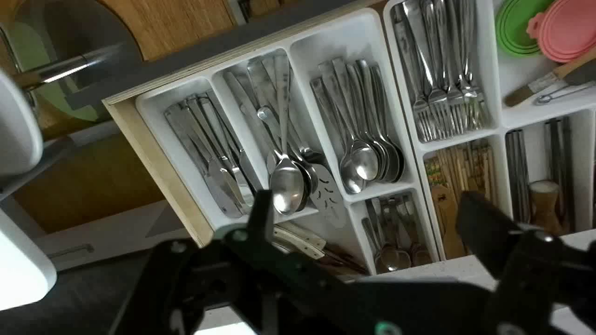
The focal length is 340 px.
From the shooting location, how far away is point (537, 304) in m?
0.079

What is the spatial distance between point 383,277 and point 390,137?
25.4cm

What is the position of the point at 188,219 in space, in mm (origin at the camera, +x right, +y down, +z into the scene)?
(-190, 87, 582)

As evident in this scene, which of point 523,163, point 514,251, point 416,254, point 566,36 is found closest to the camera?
point 514,251

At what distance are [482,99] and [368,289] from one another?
0.496 meters

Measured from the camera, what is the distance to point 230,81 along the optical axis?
0.513 metres

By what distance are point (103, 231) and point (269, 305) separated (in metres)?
1.447

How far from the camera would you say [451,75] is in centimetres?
49.2

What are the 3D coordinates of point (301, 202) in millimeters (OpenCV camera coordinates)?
(1, 56, 569)

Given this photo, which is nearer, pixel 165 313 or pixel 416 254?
pixel 165 313

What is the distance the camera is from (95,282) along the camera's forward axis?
1.036m

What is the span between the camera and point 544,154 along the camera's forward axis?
21.31 inches

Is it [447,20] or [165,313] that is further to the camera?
[447,20]

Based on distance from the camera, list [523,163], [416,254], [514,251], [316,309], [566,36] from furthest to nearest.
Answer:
1. [416,254]
2. [523,163]
3. [566,36]
4. [514,251]
5. [316,309]

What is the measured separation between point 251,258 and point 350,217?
50.5cm

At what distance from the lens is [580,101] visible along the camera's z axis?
0.474m

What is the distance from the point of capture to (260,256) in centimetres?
10.5

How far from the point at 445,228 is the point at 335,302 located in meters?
0.592

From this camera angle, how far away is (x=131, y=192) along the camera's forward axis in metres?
1.420

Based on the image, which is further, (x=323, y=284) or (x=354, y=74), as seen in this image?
(x=354, y=74)

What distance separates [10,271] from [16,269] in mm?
13

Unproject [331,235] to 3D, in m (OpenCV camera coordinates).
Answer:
(0.059, 0.127, 0.648)

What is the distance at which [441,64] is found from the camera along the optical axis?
48.3 centimetres
